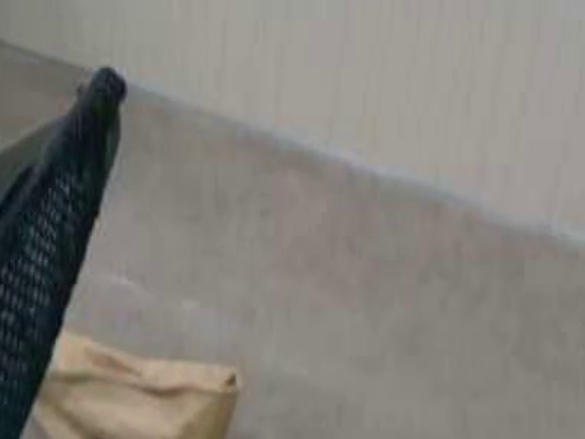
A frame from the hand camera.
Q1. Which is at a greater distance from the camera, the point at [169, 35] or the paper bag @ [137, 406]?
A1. point at [169, 35]

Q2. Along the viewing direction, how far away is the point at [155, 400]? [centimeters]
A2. 65.5

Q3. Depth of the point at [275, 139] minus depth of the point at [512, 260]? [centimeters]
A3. 16.5

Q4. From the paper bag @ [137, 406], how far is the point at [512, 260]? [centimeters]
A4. 60.3

